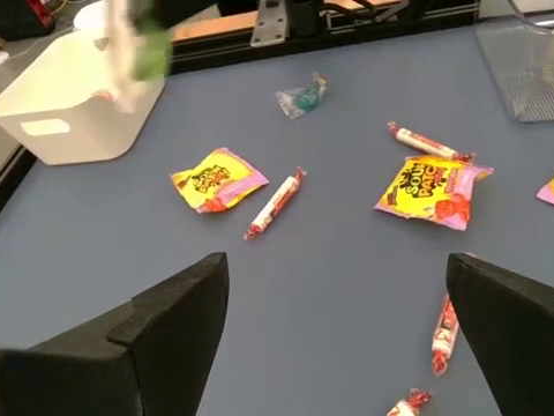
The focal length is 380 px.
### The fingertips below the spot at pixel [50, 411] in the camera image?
No.

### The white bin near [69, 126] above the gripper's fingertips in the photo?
Yes.

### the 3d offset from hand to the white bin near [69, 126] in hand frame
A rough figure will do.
Move the gripper 270 millimetres to the left, 4 millimetres up and 317 millimetres forward.

